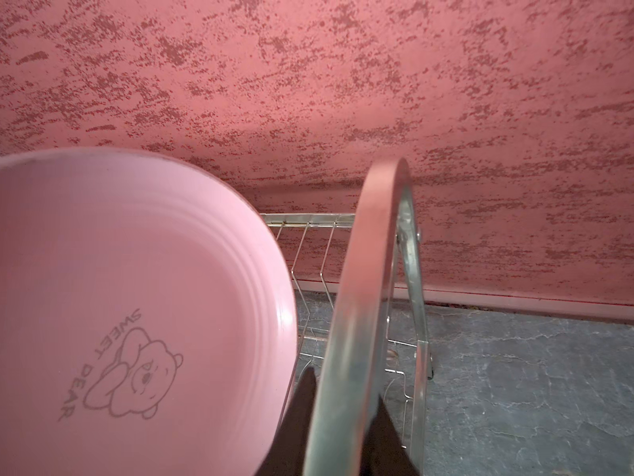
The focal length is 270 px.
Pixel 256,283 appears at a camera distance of 190mm.
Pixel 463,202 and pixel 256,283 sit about 264mm from each other.
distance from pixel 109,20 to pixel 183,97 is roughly 80mm
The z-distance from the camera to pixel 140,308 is 150mm.
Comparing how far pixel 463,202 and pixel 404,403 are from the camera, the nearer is pixel 463,202.
